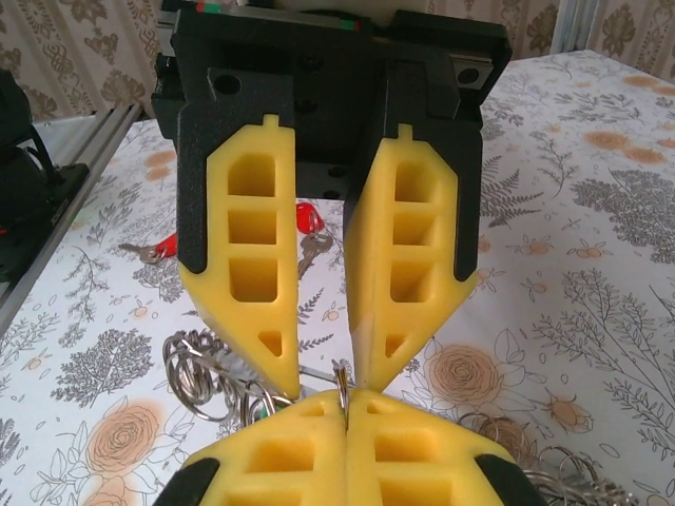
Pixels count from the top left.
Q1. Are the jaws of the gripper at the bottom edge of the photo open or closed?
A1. They are closed, with the tips together around a small metal ring.

Q2. Distance of the surface at (117, 352) from camera < 0.6 m?
A2. Yes.

Q3. is the red keys @ (159, 250) more distant from the lens than the surface at (389, 469)
A3. Yes.

Q4. Could you estimate how far the surface at (550, 218) is from the camera in meters?
A4. It's about 0.332 m away.

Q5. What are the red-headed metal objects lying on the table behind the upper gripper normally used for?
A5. Opening locks

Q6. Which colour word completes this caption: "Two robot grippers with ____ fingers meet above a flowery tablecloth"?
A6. Yellow

